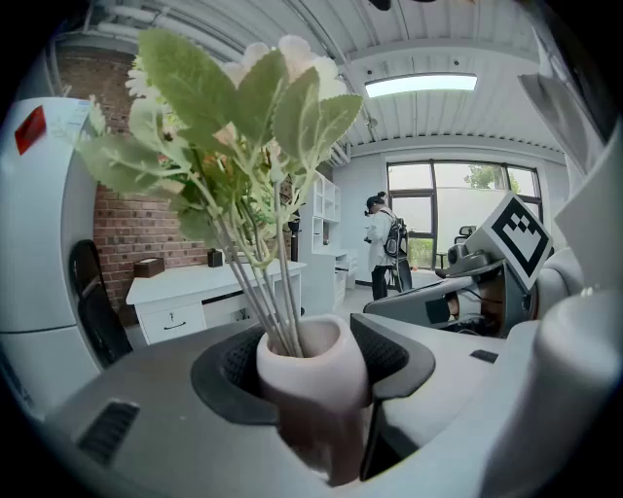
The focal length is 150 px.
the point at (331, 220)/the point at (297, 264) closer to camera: The point at (297, 264)
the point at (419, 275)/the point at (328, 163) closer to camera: The point at (419, 275)
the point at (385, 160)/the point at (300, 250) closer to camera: The point at (300, 250)
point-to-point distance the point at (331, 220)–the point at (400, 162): 2.0 m
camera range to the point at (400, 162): 2.6 m
